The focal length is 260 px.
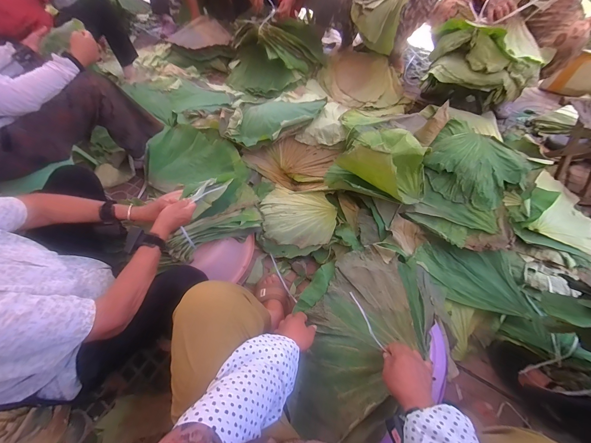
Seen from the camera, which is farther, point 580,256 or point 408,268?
point 580,256

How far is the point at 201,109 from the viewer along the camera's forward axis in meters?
1.37

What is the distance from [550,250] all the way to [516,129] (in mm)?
510

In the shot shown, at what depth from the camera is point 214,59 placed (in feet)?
5.80

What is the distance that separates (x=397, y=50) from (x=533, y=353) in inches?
60.19

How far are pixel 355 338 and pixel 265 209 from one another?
1.957 ft

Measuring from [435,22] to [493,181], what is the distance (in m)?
0.88

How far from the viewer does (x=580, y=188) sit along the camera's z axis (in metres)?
1.04

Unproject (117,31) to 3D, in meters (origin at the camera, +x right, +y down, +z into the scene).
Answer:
(-1.151, -1.229, 1.672)

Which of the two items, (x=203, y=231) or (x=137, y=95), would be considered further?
(x=137, y=95)

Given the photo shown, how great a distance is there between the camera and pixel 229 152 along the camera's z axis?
1.18 metres

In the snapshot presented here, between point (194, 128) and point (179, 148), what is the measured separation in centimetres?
12.5

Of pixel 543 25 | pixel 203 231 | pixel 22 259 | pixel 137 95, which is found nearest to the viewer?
pixel 22 259

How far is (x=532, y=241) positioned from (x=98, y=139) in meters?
1.97

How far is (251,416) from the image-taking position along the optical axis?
0.37m

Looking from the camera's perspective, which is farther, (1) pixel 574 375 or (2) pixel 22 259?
(1) pixel 574 375

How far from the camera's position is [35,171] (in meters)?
0.95

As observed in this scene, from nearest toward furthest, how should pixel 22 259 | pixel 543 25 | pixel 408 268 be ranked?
pixel 22 259 < pixel 408 268 < pixel 543 25

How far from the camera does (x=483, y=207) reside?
35.74 inches

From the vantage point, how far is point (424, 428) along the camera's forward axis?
16.00 inches

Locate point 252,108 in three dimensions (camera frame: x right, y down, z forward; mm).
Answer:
(-204, -533, 1214)

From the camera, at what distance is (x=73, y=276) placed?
22.82 inches

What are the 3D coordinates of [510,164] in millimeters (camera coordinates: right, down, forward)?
(746, -198, 897)
